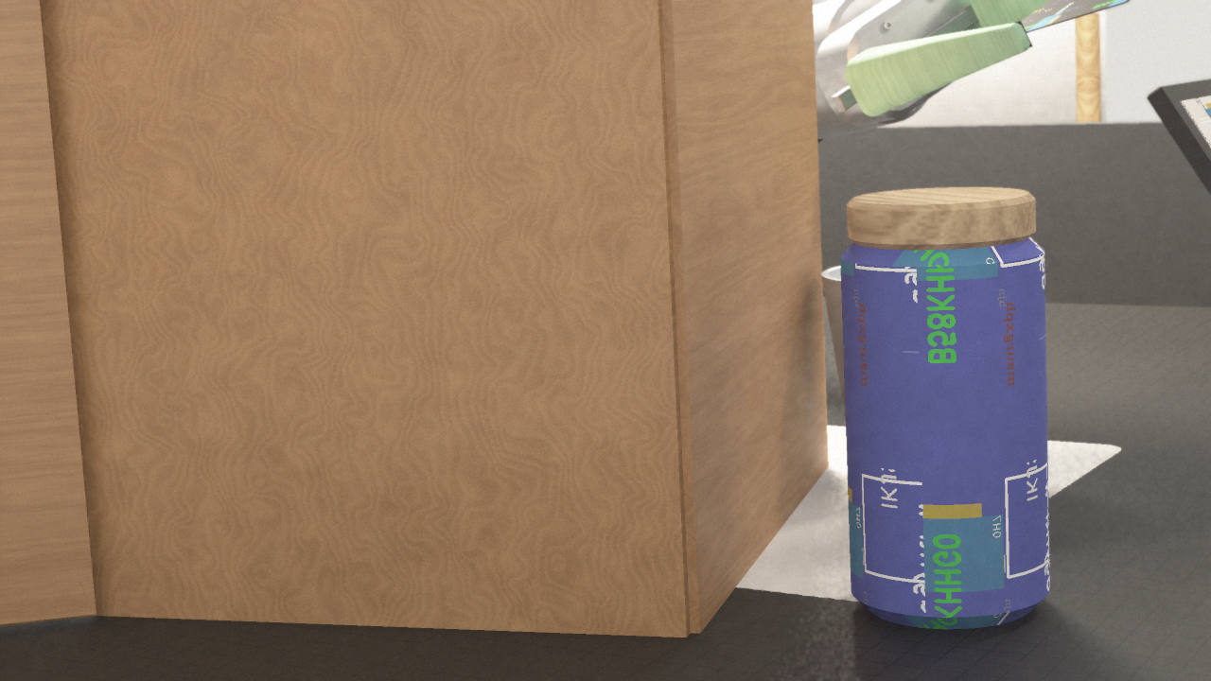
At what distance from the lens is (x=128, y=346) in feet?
2.430

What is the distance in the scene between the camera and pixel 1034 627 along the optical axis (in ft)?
2.271

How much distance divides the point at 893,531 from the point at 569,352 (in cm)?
12.5

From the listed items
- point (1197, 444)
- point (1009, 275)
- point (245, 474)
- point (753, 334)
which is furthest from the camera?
point (1197, 444)

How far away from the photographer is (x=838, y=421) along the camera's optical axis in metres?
1.050

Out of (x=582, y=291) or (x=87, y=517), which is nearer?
(x=582, y=291)

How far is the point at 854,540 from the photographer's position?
0.710 metres

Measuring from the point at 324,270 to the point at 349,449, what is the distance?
64 millimetres

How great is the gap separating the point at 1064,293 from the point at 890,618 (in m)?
0.786

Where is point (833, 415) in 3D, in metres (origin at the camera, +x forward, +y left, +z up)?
(1.065, -0.119, -0.039)

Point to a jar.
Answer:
(946,406)

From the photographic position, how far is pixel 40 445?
2.431 feet

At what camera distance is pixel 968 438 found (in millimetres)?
677

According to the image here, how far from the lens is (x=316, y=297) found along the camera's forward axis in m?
0.717

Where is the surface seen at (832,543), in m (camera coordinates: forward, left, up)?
(0.812, -0.090, -0.081)

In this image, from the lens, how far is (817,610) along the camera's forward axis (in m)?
0.724

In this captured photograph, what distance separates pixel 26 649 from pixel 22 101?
19.4 centimetres

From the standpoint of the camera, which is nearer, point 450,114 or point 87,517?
point 450,114
